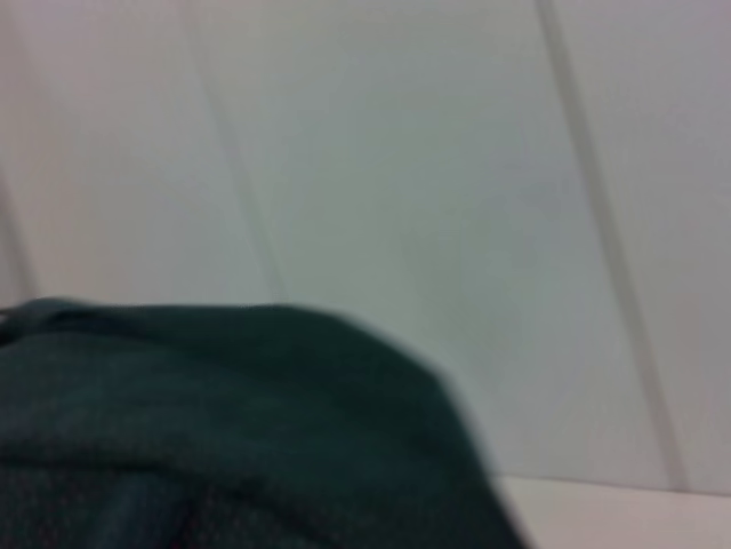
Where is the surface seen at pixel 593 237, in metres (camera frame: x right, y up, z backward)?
(0.125, 0.023, -0.396)

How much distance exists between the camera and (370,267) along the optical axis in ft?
1.691

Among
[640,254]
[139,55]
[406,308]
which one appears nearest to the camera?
[640,254]

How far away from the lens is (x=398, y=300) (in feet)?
1.656

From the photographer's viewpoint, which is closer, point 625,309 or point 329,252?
point 625,309

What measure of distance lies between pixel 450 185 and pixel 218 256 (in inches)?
11.13

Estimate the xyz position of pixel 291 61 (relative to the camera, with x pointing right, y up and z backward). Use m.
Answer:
(-0.061, 0.161, -0.519)

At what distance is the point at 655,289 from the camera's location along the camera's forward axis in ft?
1.247

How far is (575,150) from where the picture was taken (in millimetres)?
390

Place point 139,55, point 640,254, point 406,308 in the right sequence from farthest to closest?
point 139,55
point 406,308
point 640,254

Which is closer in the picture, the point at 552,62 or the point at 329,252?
the point at 552,62

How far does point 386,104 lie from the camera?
469 mm

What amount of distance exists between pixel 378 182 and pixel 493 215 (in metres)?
0.096

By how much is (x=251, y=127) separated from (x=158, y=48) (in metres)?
0.142

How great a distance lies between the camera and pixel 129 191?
73.2 centimetres

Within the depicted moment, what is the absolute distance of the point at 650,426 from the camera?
1.319 ft

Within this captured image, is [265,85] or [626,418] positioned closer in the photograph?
[626,418]

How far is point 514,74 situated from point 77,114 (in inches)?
21.50

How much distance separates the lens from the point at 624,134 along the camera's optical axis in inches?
14.55

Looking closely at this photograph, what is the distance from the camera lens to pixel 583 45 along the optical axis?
372mm

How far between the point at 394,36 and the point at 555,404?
258 mm

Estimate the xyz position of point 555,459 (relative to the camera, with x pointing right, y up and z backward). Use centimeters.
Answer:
(11.8, -11.8, -45.0)

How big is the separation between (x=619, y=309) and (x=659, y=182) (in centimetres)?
7.5
